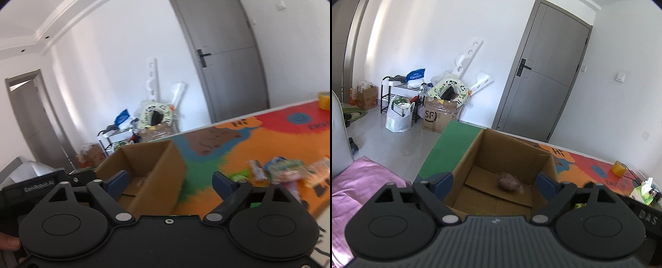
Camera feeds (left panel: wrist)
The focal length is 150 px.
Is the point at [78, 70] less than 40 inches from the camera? no
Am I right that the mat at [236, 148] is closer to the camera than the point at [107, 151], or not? yes
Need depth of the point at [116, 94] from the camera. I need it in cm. 207.3 centimeters
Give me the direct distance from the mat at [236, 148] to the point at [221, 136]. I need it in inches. 3.6 inches
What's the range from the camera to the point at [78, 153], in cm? 255.4 centimeters
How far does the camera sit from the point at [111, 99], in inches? 83.4 inches
